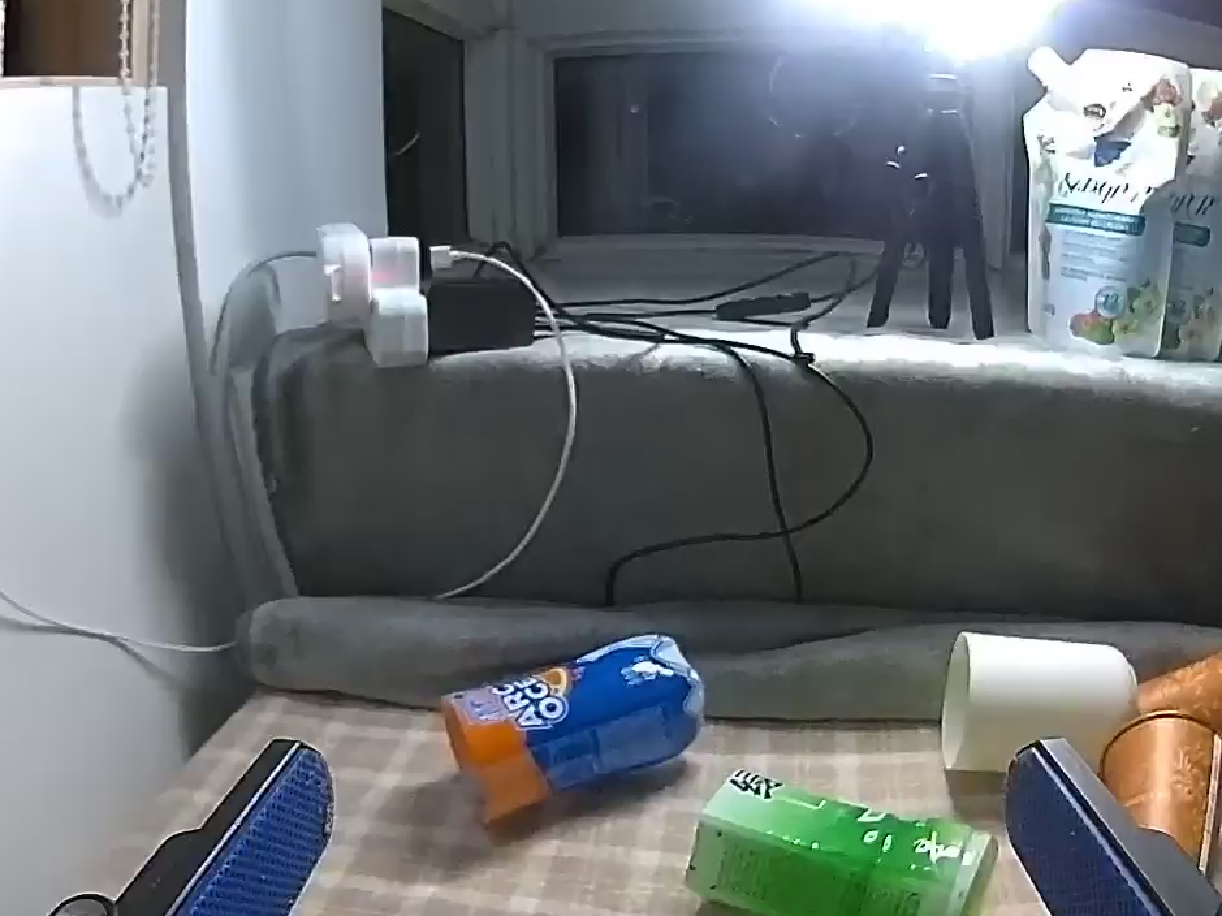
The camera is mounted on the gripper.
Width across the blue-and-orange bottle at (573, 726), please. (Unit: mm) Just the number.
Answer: 63
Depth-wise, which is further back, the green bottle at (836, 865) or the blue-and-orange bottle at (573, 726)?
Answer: blue-and-orange bottle
